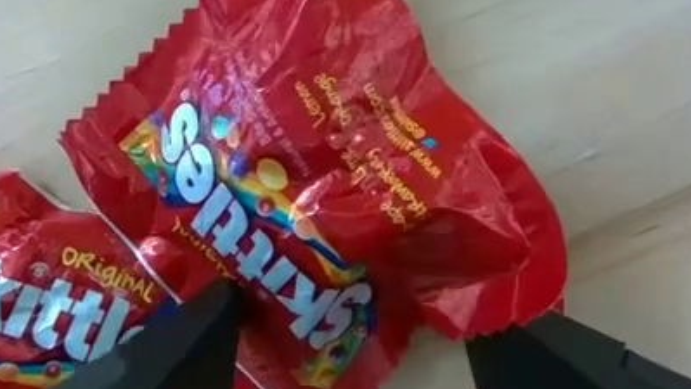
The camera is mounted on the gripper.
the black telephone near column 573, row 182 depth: no black telephone visible
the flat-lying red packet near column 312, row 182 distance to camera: 8.5 cm
